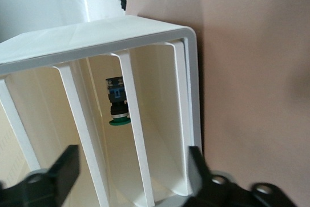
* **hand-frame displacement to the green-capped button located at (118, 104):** left 3.6 centimeters / up 0.3 centimeters / forward 18.9 centimeters
